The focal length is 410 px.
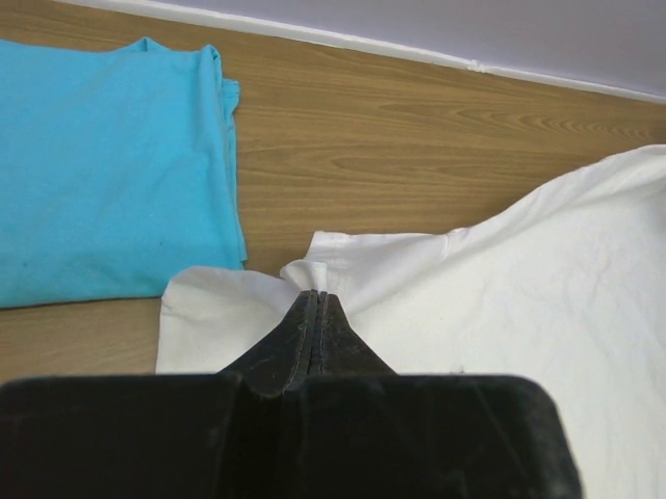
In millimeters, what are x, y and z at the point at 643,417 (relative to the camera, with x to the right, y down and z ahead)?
(303, 160, 397)

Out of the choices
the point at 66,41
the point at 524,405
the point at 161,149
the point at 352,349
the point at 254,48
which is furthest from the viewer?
the point at 254,48

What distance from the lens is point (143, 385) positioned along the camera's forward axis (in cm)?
3.4

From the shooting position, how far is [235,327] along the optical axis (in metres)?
0.289

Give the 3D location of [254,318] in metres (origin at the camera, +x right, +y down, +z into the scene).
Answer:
(-0.058, 0.045, 0.291)

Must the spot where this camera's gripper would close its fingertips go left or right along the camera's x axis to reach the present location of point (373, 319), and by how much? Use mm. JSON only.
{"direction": "right", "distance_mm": 36}

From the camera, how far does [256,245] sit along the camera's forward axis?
0.328 m

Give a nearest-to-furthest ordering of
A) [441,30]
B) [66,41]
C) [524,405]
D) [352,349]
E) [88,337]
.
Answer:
1. [524,405]
2. [352,349]
3. [88,337]
4. [66,41]
5. [441,30]

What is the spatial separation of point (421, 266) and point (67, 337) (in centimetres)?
26.2

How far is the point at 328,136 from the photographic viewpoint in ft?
1.267

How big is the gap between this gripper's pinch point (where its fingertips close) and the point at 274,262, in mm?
184

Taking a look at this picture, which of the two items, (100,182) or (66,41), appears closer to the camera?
(100,182)

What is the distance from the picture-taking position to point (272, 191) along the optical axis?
0.348 meters

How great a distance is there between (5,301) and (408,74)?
1.369 ft

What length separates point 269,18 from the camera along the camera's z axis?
0.409m

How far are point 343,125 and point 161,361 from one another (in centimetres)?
26.5

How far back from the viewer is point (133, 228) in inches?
11.04

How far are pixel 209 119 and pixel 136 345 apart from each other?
0.179 metres

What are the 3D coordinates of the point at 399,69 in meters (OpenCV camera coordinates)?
(0.070, -0.206, 0.447)

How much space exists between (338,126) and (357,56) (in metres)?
0.097

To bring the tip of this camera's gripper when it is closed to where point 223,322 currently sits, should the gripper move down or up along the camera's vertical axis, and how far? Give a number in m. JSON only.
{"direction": "down", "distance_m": 0.032}

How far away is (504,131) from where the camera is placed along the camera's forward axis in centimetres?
47.1

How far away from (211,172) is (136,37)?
154 mm

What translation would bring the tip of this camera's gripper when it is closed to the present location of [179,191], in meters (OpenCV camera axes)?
(-0.110, -0.063, 0.151)

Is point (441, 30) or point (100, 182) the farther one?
point (441, 30)

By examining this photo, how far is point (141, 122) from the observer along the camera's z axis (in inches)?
12.24

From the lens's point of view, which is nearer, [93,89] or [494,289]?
[93,89]
